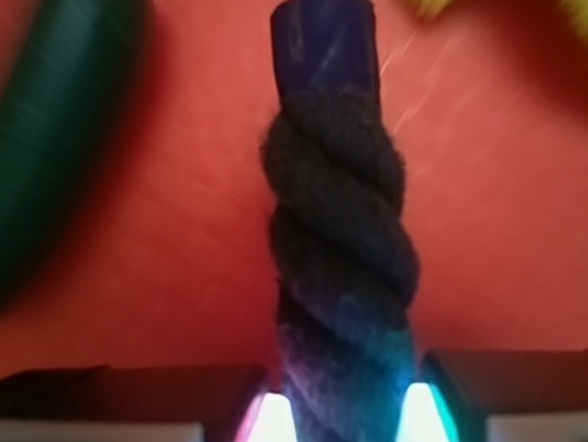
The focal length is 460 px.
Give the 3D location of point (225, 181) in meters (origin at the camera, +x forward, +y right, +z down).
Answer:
(0.097, -0.014, -0.008)

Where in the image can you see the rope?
(340,249)

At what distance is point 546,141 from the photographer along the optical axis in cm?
9.2

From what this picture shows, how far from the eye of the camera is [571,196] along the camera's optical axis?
0.308 ft

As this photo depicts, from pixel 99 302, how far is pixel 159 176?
0.031 meters

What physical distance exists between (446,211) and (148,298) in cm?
6.6

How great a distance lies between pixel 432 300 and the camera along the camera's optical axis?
99 mm

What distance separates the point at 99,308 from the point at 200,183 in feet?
0.117

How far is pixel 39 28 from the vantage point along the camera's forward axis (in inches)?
3.00

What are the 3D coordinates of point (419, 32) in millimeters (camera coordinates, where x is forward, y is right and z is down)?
(89, 25, -37)

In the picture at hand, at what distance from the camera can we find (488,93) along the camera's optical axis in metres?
0.091

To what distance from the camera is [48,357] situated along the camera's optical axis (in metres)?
0.104

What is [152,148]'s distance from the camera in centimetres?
9.6

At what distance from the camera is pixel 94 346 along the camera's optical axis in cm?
10.3
